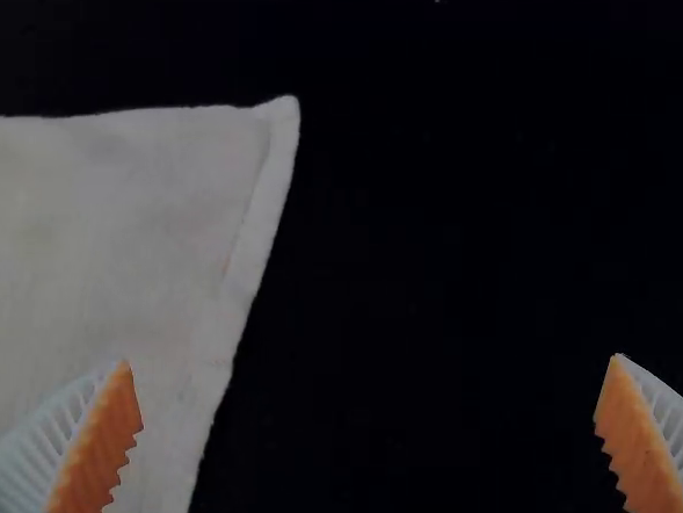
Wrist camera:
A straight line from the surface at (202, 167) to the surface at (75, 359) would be 9.4 cm long.
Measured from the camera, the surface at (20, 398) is 21.3 cm away.
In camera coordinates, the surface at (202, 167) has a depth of 25.8 cm.
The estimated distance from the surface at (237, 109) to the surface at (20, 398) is 15.6 cm.
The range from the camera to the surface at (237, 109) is 27.6 cm.
